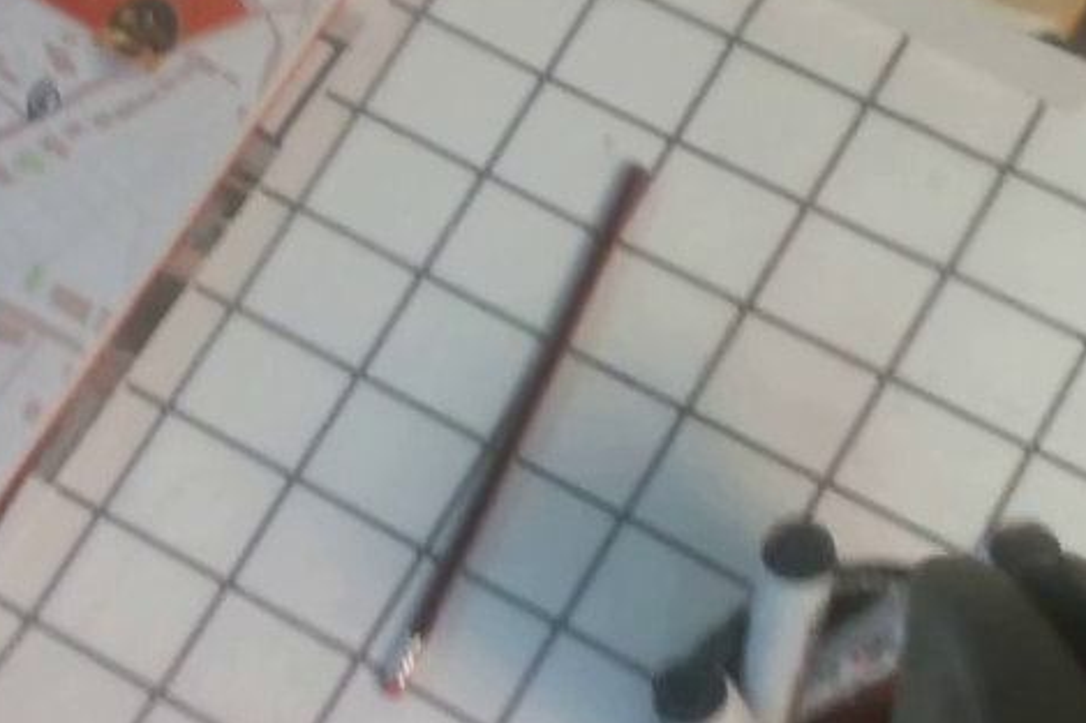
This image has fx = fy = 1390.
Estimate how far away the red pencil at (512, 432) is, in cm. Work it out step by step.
Actual size ≈ 18.4 cm
Edges: (389, 690), (639, 167)
Apparent size = √((639 − 389)² + (690 − 167)²) = 580 px
Depth = focal length × actual size ÷ apparent size = 1390 × 18.4 ÷ 580 = 44.1 cm
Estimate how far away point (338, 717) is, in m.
0.424
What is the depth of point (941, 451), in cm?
42.7
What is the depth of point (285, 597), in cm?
43.3
